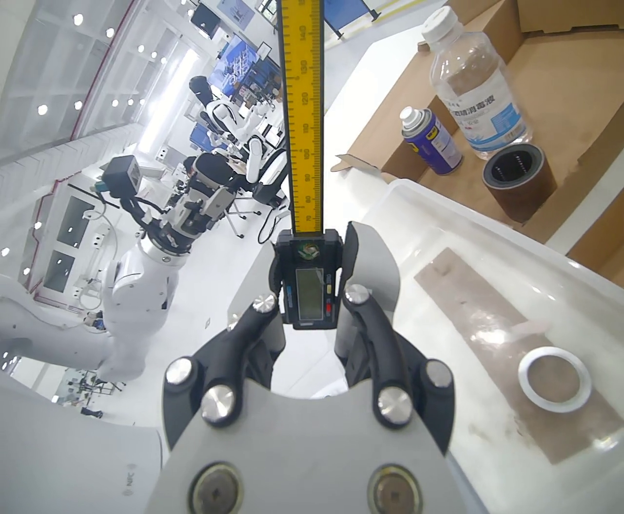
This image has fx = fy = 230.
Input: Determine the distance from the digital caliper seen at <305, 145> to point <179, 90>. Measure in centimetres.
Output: I get 629 centimetres.
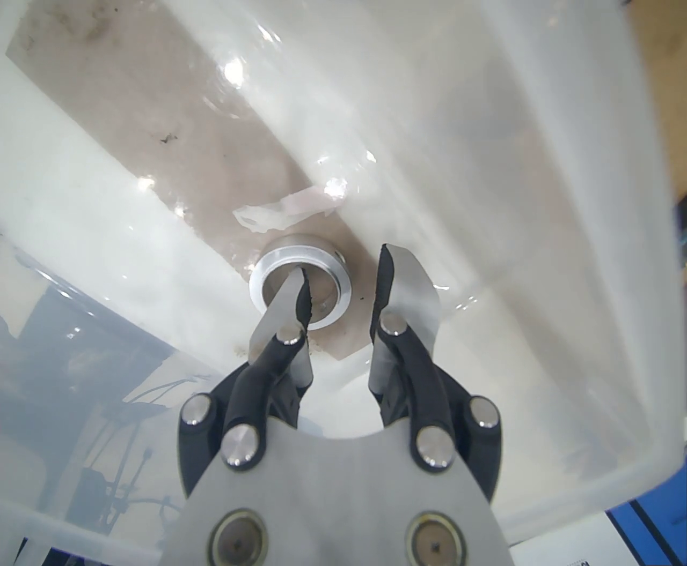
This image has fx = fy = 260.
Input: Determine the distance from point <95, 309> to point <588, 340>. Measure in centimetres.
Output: I get 32 centimetres.
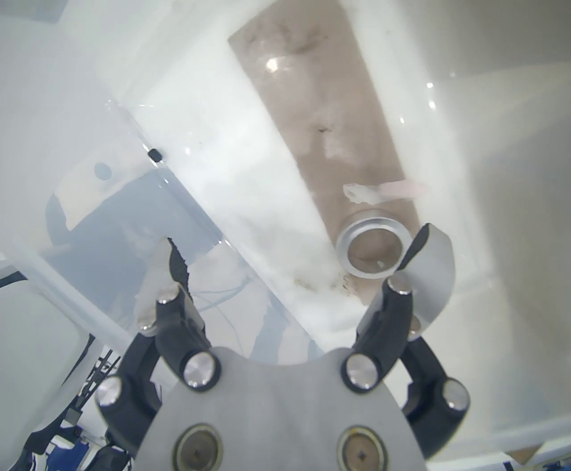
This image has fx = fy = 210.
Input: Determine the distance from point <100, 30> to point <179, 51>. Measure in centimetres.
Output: I get 5 centimetres.
